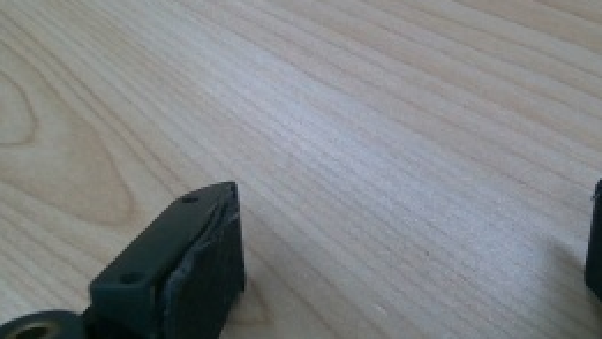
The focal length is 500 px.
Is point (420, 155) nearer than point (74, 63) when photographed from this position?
Yes

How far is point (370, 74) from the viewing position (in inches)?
5.35

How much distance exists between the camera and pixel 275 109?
0.441 ft

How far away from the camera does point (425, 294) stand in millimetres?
106

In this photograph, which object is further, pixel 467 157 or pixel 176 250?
pixel 467 157

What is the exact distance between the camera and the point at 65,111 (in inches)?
5.58

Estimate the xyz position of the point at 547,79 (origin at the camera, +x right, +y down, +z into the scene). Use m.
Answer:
(0.067, -0.025, 0.129)

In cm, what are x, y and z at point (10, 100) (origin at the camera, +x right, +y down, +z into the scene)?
(-7.6, -1.8, 14.6)

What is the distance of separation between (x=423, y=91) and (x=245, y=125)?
0.048m

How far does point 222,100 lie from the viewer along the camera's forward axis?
138 millimetres

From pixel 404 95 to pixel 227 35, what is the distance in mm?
55

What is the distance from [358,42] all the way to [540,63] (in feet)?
0.168

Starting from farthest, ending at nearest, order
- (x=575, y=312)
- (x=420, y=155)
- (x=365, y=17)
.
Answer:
(x=365, y=17), (x=420, y=155), (x=575, y=312)

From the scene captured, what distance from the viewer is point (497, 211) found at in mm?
113

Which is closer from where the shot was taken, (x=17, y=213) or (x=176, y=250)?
(x=176, y=250)

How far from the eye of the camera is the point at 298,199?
0.396 ft

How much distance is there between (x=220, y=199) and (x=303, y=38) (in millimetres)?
72

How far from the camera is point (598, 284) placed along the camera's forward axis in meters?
0.096

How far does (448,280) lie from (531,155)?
0.129ft

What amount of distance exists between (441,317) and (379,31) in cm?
8.2

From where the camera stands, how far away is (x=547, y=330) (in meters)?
0.100

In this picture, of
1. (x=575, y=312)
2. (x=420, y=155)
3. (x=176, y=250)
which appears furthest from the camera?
(x=420, y=155)

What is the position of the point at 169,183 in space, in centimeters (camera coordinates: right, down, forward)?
(-3.1, 0.3, 12.8)
